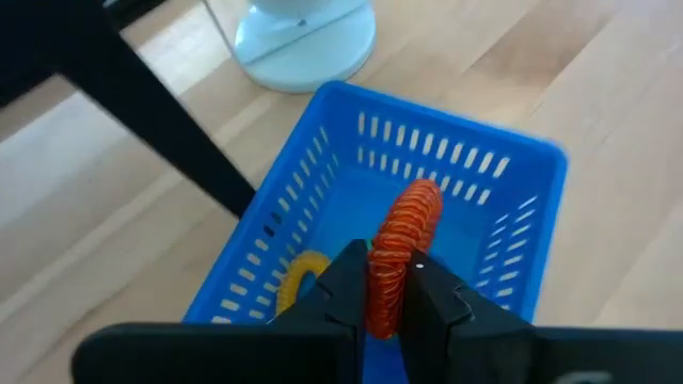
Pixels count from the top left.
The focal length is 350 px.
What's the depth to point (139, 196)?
217 mm
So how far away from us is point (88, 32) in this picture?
70 mm
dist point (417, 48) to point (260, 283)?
193 mm
